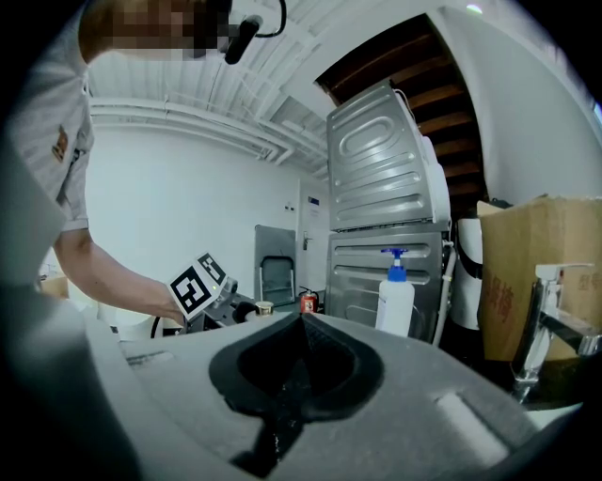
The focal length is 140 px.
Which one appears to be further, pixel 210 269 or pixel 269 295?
pixel 269 295

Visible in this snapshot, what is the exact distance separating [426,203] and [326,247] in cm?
240.5

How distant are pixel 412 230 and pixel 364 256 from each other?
8.51 inches

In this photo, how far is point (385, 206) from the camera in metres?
0.516

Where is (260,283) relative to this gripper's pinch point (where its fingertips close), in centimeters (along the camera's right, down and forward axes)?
(-54.1, 50.0, 161.2)

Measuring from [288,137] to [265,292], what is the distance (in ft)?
7.263

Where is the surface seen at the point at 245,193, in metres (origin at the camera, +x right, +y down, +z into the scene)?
(-0.815, -0.644, 1.855)

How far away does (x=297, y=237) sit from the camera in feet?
7.759

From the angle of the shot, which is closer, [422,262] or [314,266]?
[422,262]

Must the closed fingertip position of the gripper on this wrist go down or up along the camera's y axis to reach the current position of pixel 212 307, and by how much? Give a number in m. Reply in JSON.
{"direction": "down", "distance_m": 0.044}

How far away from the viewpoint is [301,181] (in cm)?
249.8

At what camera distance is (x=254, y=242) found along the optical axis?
1900mm

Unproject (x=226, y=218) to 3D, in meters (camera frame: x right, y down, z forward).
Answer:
(-0.990, -0.276, 1.684)

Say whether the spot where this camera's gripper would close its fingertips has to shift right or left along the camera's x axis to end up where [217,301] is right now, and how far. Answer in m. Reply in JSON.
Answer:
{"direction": "left", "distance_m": 0.119}

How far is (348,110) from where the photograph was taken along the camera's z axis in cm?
65.3

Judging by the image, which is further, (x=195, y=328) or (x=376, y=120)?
(x=376, y=120)

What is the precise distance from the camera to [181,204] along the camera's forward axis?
1.354 metres

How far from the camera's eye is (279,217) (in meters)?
2.181

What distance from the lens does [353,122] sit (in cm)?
63.3

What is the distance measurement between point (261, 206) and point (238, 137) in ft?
3.323

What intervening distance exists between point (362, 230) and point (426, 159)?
42.0 centimetres

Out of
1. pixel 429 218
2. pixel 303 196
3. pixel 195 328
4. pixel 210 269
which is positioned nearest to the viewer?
pixel 195 328

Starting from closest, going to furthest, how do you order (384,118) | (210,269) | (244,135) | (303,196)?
1. (210,269)
2. (384,118)
3. (244,135)
4. (303,196)

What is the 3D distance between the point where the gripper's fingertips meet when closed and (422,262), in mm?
504

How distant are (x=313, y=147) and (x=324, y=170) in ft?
2.456

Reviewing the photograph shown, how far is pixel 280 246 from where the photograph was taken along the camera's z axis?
197.5 cm

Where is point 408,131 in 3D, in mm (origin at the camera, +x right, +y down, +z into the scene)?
(440, -455, 423)
